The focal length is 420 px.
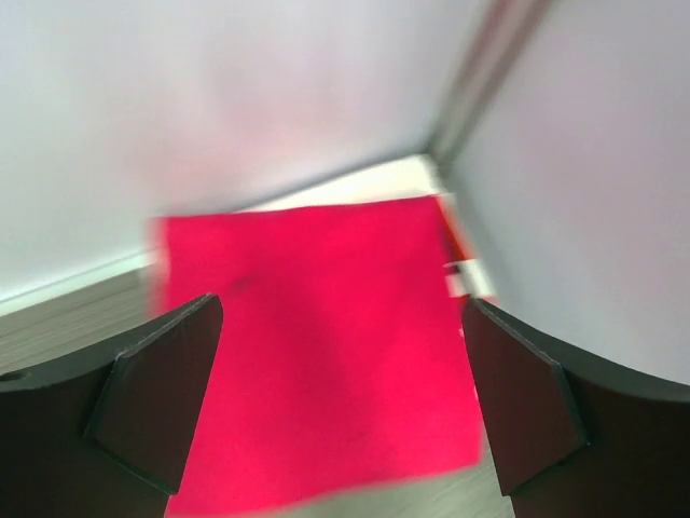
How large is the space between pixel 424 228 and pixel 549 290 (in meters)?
0.113

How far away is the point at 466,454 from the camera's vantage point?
31.5 centimetres

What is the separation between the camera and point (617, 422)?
66mm

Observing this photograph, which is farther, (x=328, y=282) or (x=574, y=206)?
(x=328, y=282)

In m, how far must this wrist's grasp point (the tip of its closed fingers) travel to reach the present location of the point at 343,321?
0.187

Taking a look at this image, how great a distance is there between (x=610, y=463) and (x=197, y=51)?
0.746ft

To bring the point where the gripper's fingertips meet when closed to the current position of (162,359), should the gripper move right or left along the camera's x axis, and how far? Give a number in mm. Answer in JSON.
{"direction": "left", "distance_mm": 43}

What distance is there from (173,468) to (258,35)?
0.654ft

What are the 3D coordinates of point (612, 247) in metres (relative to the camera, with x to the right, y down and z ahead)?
(0.166, -0.007, 0.261)

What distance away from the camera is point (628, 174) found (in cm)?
23.3

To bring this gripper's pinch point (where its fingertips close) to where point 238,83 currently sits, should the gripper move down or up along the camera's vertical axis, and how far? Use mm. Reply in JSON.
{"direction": "up", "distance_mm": 118}

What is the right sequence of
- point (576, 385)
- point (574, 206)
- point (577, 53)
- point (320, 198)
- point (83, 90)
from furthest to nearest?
point (320, 198) > point (574, 206) > point (577, 53) > point (83, 90) > point (576, 385)

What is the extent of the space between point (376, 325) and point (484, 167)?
160mm

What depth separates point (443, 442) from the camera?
1.032ft

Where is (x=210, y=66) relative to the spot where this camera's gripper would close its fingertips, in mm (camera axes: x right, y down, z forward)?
(-69, -119, 71)

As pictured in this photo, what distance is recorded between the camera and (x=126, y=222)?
31.8 cm

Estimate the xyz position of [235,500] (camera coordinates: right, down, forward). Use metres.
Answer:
(-0.075, 0.163, 0.282)

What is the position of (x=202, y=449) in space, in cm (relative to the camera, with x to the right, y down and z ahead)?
(-10.0, 13.2, 28.9)

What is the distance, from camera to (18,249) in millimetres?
291

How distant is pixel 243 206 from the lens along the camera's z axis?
1.224ft

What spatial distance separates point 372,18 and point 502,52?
9.6 centimetres

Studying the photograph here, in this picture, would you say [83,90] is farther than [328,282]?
No

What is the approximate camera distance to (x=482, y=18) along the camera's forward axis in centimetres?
26.9

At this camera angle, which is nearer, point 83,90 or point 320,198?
point 83,90

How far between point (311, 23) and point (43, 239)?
23.3 centimetres

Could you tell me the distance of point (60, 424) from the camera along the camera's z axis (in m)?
0.068

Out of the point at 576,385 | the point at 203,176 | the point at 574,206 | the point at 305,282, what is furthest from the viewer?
the point at 305,282
